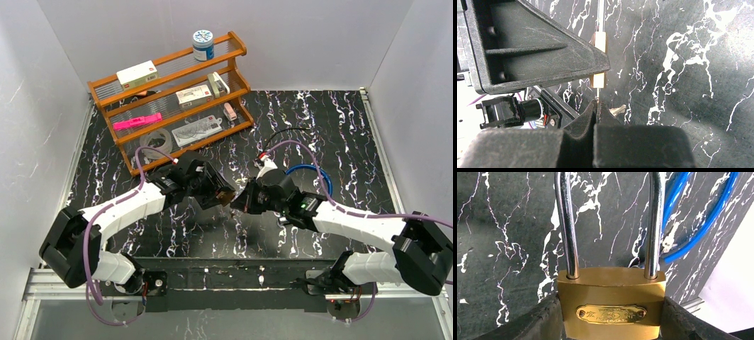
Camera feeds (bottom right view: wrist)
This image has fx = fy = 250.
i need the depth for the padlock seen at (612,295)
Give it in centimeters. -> ~12.4 cm
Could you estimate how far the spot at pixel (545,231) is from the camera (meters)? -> ~0.216 m
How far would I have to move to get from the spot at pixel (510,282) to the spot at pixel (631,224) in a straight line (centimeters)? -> ~15.1 cm
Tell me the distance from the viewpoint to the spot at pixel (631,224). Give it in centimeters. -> ~29.4 cm
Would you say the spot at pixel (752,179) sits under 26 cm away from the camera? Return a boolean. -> false
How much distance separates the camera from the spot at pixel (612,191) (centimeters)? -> ~24.4 cm
